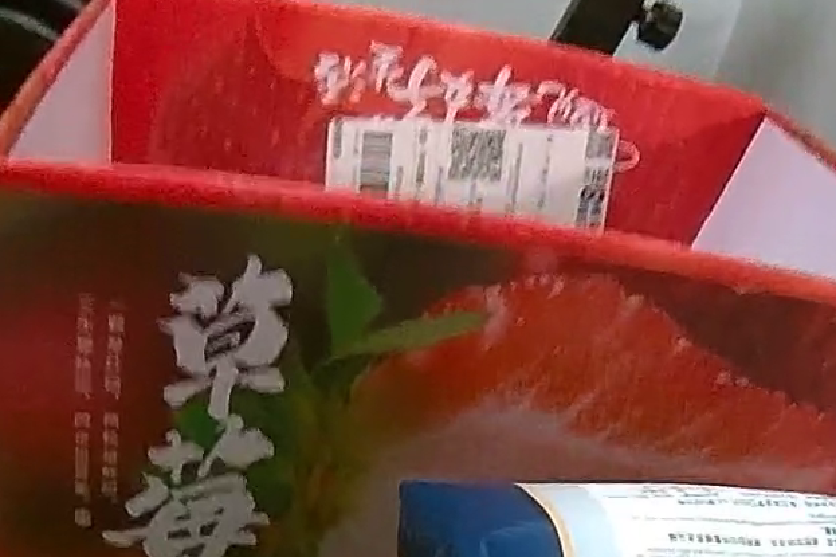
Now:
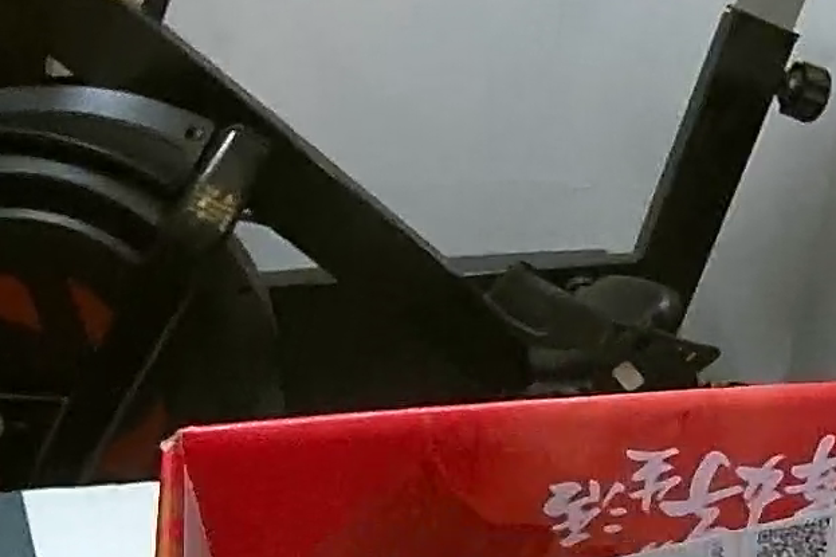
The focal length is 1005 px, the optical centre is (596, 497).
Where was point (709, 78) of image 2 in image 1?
[578, 2]
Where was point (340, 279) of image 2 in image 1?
hidden
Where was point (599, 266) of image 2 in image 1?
hidden
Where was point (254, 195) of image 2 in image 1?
hidden
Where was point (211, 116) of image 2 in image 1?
out of view
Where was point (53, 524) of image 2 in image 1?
out of view
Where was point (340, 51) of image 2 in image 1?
out of view
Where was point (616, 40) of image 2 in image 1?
out of view
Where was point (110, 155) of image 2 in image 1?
out of view
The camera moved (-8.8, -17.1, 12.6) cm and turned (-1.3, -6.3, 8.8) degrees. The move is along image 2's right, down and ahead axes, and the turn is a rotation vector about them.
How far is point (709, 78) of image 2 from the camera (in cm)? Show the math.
In image 1: (578, 2)
Lens distortion: too large to triangulate
Depth ≈ 78.3 cm
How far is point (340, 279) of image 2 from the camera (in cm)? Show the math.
In image 1: hidden, so can't triangulate
Depth ≈ 81.7 cm
